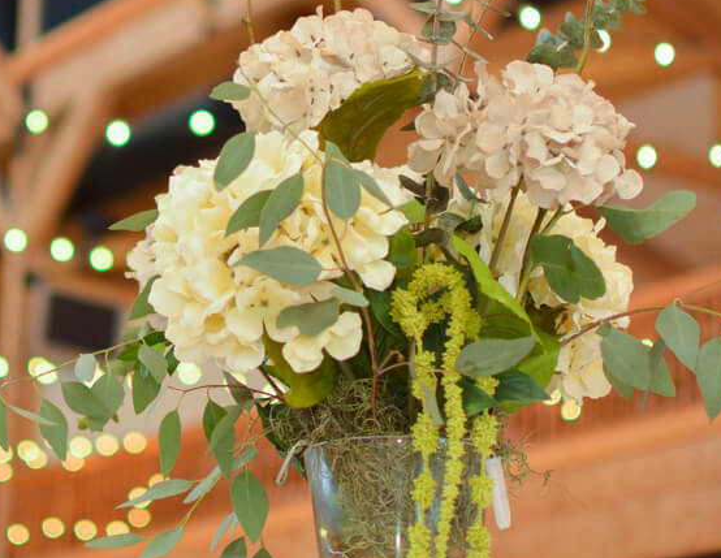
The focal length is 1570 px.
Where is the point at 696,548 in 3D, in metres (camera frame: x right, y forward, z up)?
(1.22, 5.81, -0.98)

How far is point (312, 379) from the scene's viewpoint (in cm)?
129

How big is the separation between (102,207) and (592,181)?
771cm

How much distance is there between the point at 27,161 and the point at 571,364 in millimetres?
7510

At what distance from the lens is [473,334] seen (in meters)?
1.26

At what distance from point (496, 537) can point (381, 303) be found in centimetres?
515

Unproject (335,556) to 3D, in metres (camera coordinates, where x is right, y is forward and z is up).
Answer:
(-0.02, 1.27, -0.22)

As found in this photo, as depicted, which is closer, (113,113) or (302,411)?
(302,411)

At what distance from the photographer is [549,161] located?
1.24 m

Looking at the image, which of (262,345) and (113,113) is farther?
(113,113)

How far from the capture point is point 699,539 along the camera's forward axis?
5814 millimetres

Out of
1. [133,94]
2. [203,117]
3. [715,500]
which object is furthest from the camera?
[133,94]

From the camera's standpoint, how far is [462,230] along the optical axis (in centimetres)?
134

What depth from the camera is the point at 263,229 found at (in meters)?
1.18

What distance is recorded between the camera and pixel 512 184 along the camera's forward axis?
4.17 feet

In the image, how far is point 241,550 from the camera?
133cm

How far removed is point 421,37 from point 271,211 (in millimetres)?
267

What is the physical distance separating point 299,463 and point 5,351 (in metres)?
7.09

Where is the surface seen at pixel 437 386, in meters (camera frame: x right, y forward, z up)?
(0.06, 1.29, -0.09)

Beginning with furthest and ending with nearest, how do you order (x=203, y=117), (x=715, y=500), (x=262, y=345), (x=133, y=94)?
(x=133, y=94) → (x=203, y=117) → (x=715, y=500) → (x=262, y=345)

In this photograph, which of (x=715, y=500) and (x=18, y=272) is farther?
(x=18, y=272)

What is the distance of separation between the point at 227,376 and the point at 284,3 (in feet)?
20.4

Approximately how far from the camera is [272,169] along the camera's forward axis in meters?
1.24
